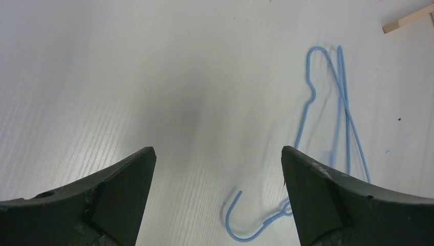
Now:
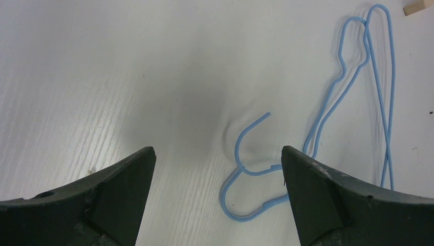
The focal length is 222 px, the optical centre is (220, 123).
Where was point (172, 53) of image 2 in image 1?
[170, 70]
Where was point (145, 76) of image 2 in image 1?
[147, 90]
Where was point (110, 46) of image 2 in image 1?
[117, 65]
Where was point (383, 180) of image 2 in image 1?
hidden
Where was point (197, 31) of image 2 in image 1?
[191, 52]
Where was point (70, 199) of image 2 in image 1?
on the gripper
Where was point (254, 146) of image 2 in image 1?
[243, 150]
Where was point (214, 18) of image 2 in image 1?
[206, 41]
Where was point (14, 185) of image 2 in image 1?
[31, 185]
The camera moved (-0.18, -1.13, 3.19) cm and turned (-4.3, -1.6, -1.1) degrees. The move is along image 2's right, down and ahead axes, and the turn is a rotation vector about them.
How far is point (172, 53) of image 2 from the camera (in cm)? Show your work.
Match in image 1: (170, 70)
Lens distortion: small
With the camera's turn undone = (170, 70) rotated by (4.3, 1.6, 1.1) degrees = (177, 51)
Disparity in x = 177 − 172 = 5 px, too small to triangulate
Estimated depth ≈ 20.9 cm
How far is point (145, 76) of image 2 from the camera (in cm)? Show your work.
Match in image 1: (147, 90)
Lens distortion: small
With the camera's turn undone = (147, 90) rotated by (4.3, 1.6, 1.1) degrees = (154, 72)
Disparity in x = 154 − 145 = 9 px, too small to triangulate
Estimated depth ≈ 20.2 cm
